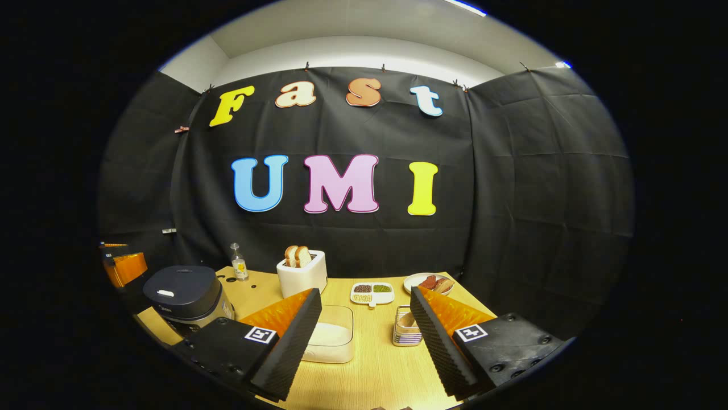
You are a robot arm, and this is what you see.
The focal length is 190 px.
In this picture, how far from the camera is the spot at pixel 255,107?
Roughly 760 mm.
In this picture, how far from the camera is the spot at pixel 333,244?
Roughly 857 mm.
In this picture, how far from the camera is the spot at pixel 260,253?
Roughly 803 mm.
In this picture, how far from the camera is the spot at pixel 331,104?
Roughly 829 mm.
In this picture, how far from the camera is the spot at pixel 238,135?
Roughly 755 mm.
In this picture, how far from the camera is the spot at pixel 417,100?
Roughly 944 mm.
